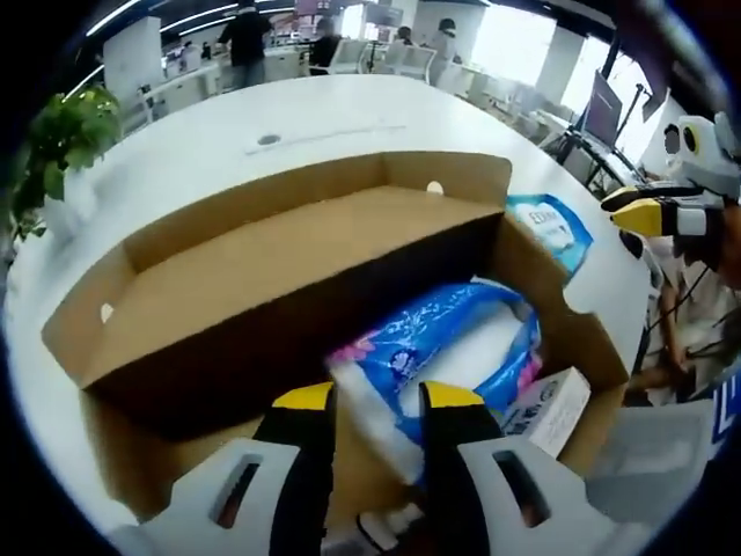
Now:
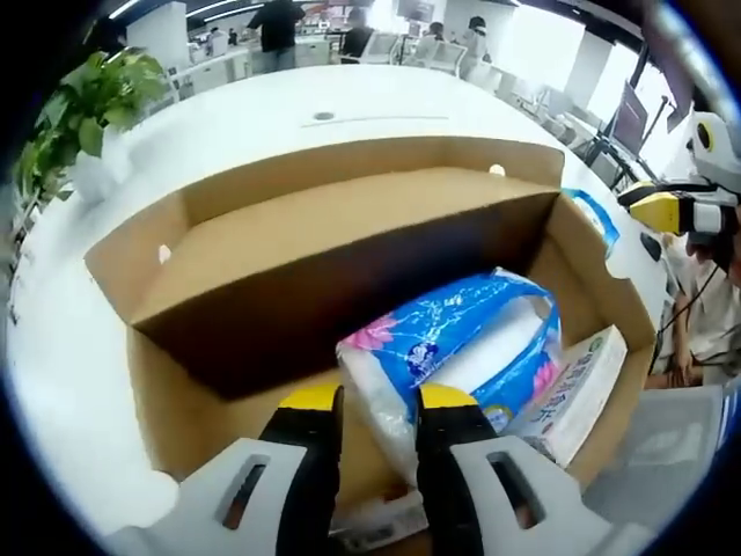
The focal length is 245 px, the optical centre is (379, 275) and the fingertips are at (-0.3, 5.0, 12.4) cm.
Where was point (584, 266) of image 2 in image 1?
[543, 290]
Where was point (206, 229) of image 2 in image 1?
[150, 278]
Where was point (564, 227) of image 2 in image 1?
[515, 249]
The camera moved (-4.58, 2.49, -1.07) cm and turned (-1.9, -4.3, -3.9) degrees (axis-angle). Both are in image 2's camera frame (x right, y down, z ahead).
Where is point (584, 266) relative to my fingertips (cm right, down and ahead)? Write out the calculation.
Match in image 1: (543, 290)
Lens distortion: too large to triangulate
Estimated depth ≈ 14.9 cm
Right of the camera ≈ 16.8 cm
Down from the camera ≈ -0.7 cm
From the fingertips = (right, down, depth) − fingertips = (16.8, -0.7, 14.9) − (-0.3, 5.0, 12.4) = (17.1, -5.7, 2.5) cm
Between the fingers? no
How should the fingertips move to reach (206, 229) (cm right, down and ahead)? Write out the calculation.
Match in image 1: (150, 278)
Lens distortion: too large to triangulate
Estimated depth ≈ 15.2 cm
Right of the camera ≈ -13.3 cm
Down from the camera ≈ -3.5 cm
From the fingertips = (right, down, depth) − fingertips = (-13.3, -3.5, 15.2) − (-0.3, 5.0, 12.4) = (-13.0, -8.5, 2.8) cm
Between the fingers? no
